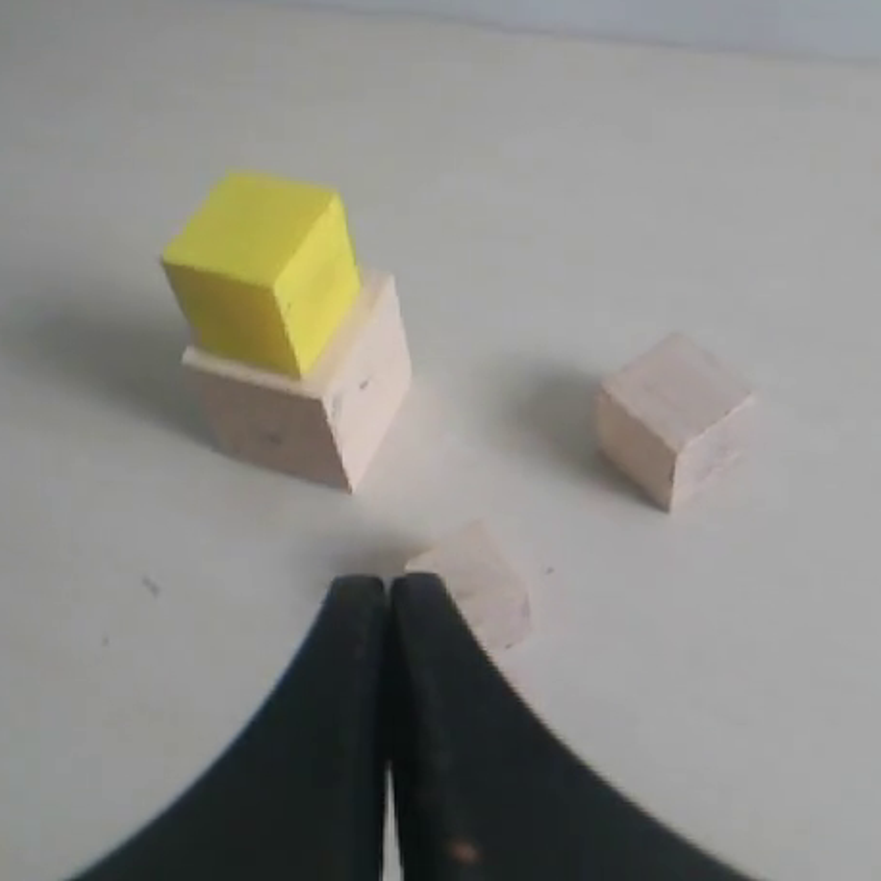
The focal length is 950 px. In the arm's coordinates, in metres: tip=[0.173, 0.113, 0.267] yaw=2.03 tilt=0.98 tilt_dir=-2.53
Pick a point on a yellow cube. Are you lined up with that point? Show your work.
Yellow cube: pixel (260, 270)
Going straight down, the gripper lands: below the picture
Offset right in the picture ≈ -0.085 m
Offset up in the picture ≈ 0.225 m
Picture right, in the arm's axes = (cos(yaw), sin(yaw)) = (cos(2.03), sin(2.03)) = (-0.443, 0.896)
Picture up, in the arm's axes = (-sin(yaw), cos(yaw)) = (-0.896, -0.443)
Move = offset right × picture right + offset up × picture up = -0.085 × (-0.443, 0.896) + 0.225 × (-0.896, -0.443) = (-0.164, -0.176) m
Target = tip + move = (0.173, 0.113) + (-0.164, -0.176) = (0.009, -0.063) m
Distance to move = √((-0.164)² + (-0.176)²) = 0.241 m
Lined up (within 0.02 m)? 0.241 ≥ 0.02, so no
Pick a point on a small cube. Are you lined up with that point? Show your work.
Small cube: pixel (676, 408)
Going straight down, the gripper lands: below the picture
Offset right in the picture ≈ 0.085 m
Offset up in the picture ≈ 0.194 m
Picture right, in the arm's axes = (cos(yaw), sin(yaw)) = (cos(2.03), sin(2.03)) = (-0.443, 0.896)
Picture up, in the arm's axes = (-sin(yaw), cos(yaw)) = (-0.896, -0.443)
Move = offset right × picture right + offset up × picture up = 0.085 × (-0.443, 0.896) + 0.194 × (-0.896, -0.443) = (-0.211, -0.010) m
Target = tip + move = (0.173, 0.113) + (-0.211, -0.010) = (-0.038, 0.103) m
Distance to move = √((-0.211)² + (-0.010)²) = 0.211 m
Lined up (within 0.02 m)? 0.211 ≥ 0.02, so no
